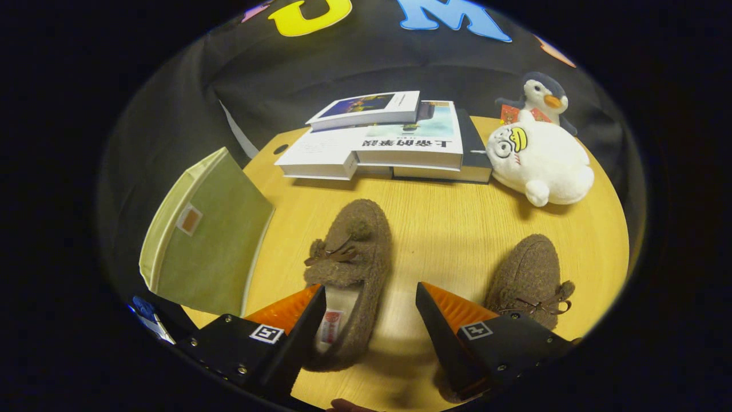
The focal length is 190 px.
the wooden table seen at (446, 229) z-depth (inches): 9.4
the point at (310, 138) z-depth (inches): 13.9
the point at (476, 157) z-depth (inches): 9.8
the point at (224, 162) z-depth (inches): 8.6
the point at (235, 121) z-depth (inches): 26.5
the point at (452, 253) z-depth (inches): 8.4
